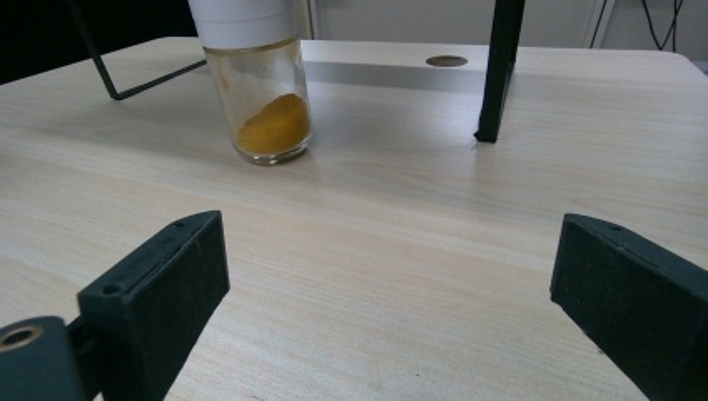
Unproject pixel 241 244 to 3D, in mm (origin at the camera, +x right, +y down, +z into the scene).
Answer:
(-65, 26, 209)

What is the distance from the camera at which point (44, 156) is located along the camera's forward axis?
0.32m

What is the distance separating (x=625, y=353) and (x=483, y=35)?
1579mm

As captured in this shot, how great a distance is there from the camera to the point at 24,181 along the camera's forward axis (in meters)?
0.28

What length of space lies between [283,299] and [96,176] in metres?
0.21

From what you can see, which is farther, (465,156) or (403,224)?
(465,156)

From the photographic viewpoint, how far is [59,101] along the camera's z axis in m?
0.44

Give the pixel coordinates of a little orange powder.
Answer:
(276, 127)

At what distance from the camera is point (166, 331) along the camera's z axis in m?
0.07

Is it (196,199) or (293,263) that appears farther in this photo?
(196,199)

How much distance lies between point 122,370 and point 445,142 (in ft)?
0.88

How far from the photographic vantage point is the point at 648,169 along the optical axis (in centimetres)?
25.3

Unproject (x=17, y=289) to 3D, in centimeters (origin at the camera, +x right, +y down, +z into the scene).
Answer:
(-17.9, 4.8, 19.2)

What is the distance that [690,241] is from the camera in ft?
0.64

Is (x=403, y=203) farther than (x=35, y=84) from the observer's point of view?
No

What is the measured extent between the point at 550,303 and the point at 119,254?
230 mm

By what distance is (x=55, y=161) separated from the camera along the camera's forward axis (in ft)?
1.01

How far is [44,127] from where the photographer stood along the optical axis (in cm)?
37.1
